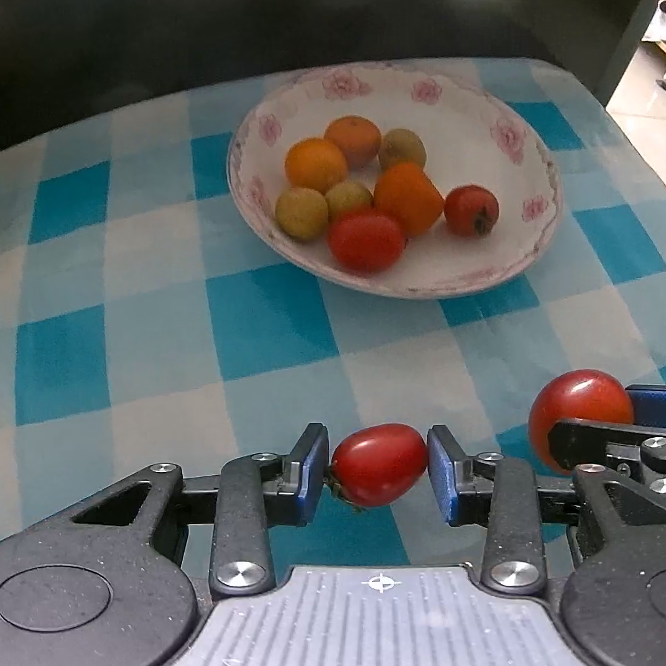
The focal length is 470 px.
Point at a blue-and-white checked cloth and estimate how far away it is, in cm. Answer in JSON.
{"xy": [270, 319], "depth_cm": 21.9}
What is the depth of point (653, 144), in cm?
88.4
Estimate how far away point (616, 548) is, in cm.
6.2
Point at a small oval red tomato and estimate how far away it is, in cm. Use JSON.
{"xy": [377, 464], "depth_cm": 13.8}
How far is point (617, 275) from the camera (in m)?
0.26
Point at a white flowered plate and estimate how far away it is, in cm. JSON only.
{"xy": [482, 276], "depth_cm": 21.2}
